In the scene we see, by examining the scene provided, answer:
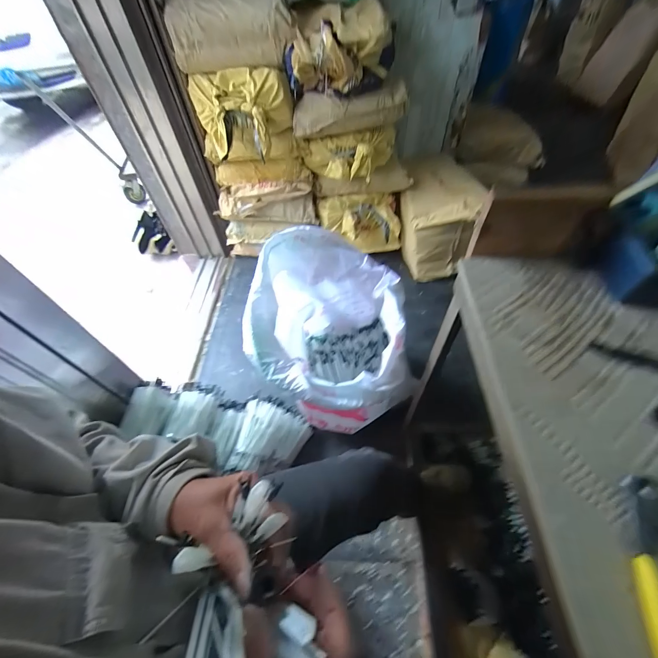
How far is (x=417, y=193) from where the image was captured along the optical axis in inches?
55.89

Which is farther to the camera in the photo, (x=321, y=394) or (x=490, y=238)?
(x=321, y=394)

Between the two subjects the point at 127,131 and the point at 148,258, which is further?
the point at 148,258

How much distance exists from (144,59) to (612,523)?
5.510 feet

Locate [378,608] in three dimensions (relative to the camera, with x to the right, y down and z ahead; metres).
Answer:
(0.131, 0.744, 0.828)

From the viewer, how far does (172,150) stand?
134.8cm

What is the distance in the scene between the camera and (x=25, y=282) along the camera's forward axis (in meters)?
0.649

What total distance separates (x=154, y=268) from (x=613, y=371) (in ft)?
7.425

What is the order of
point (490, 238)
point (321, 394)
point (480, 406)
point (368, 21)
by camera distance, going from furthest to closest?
point (368, 21) → point (480, 406) → point (321, 394) → point (490, 238)

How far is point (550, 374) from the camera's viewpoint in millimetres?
337

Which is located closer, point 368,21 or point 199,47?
point 199,47

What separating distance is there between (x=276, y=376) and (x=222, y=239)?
1.268 m

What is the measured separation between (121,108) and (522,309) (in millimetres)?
1608

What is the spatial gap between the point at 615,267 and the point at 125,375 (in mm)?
1173

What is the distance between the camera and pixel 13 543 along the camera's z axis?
0.173 metres

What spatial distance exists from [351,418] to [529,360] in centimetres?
56.1

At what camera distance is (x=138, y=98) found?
121.1cm

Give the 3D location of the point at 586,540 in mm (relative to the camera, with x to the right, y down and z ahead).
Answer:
(206, 169, 249)

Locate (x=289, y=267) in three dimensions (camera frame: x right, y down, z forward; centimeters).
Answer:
(-10.8, -16.9, 84.9)

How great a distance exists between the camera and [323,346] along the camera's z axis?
47.16 inches

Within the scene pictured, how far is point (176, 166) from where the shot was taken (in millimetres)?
1397

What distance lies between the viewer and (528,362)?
0.345 metres

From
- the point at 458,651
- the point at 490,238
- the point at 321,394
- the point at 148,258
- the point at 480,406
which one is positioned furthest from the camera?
the point at 148,258
